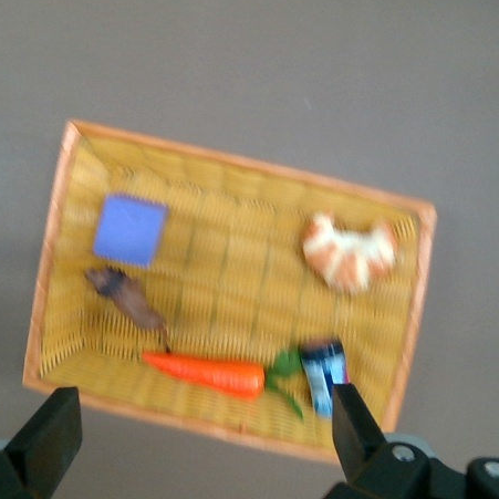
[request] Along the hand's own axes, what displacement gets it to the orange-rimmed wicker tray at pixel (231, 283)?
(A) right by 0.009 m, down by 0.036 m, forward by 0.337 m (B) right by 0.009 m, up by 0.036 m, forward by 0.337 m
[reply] (A)
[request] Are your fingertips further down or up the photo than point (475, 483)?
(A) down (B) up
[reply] (B)
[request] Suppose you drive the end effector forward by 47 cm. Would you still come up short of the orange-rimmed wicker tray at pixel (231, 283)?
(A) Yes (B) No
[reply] (B)
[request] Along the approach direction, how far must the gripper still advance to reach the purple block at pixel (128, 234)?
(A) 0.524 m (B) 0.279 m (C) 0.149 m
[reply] (B)
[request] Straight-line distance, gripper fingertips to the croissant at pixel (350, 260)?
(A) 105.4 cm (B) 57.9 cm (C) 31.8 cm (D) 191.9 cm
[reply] (C)
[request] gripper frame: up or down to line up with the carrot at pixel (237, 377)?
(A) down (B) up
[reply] (A)
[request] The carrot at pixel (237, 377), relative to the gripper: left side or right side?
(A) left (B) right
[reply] (B)
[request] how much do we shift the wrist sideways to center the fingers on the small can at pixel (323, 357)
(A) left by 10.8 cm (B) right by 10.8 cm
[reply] (B)
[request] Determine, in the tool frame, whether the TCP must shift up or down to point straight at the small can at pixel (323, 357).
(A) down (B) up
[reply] (A)
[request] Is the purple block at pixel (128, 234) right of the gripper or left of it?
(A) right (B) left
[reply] (B)
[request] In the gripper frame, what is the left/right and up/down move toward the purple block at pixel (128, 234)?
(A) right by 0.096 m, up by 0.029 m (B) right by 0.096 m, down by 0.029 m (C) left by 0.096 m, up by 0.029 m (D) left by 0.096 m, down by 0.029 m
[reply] (C)
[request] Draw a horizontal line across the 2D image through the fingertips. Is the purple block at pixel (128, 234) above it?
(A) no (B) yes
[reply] (B)
